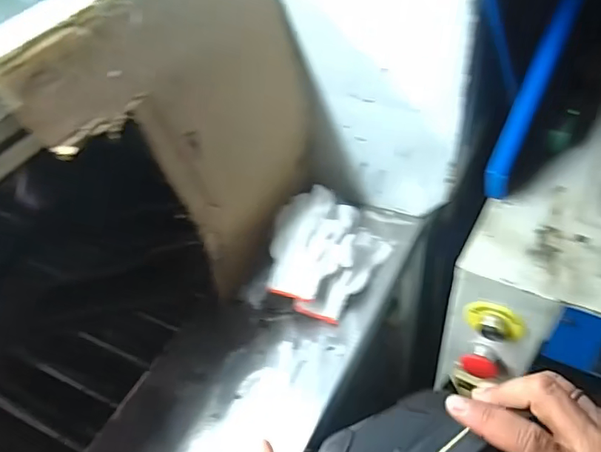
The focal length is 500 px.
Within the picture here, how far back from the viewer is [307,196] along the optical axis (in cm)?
71.1

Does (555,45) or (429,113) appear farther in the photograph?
(429,113)

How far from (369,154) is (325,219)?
4.65 inches

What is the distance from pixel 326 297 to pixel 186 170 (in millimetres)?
245

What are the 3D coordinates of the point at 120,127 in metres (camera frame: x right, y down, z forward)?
(-0.161, -0.088, 0.462)

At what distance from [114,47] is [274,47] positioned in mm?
227

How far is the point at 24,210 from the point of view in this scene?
0.905m

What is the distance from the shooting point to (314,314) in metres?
0.646

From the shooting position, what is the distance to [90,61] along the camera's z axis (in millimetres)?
442

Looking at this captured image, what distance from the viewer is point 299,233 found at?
2.162ft

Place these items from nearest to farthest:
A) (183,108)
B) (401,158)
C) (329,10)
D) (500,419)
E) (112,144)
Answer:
(500,419), (183,108), (329,10), (401,158), (112,144)

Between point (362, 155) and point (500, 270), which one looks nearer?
point (500, 270)

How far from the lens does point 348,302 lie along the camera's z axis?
65.2cm

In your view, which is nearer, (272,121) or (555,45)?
(555,45)

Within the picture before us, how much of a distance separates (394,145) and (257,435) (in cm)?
41.6

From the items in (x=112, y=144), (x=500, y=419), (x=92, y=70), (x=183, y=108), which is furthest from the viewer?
(x=112, y=144)

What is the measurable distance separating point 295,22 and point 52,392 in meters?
0.688

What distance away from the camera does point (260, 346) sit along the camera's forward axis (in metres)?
0.628

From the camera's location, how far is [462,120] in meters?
0.617

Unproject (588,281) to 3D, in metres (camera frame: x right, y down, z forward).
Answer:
(0.264, 0.051, 0.444)

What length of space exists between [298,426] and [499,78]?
47.1 cm

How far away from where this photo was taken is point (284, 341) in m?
0.634

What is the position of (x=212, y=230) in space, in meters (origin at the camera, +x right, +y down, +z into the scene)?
(-0.101, 0.005, 0.584)
